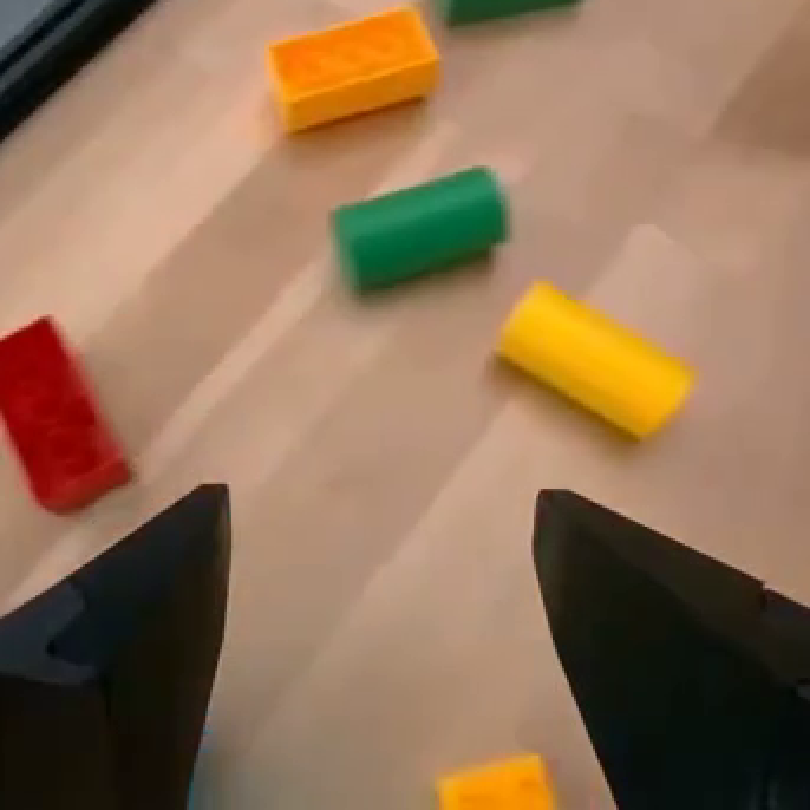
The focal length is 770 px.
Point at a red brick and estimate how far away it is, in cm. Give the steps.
Location: (50, 414)
Edges: (7, 334), (91, 501)
Size in pixels = √((91 − 7)² + (501 − 334)²) = 187 px
True size ≈ 6.8 cm
Distance from the camera = focal length × true size ÷ size in pixels = 770 × 6.8 ÷ 187 = 28.0 cm
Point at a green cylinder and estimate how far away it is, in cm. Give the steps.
Location: (423, 227)
Edges: (337, 256), (507, 205)
Size in pixels = √((507 − 337)² + (256 − 205)²) = 177 px
True size ≈ 6.5 cm
Distance from the camera = focal length × true size ÷ size in pixels = 770 × 6.5 ÷ 177 = 28.3 cm
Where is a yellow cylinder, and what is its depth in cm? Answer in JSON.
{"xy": [598, 360], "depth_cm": 25.5}
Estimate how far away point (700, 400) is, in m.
0.276
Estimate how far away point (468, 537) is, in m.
0.264
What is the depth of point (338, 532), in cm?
26.7
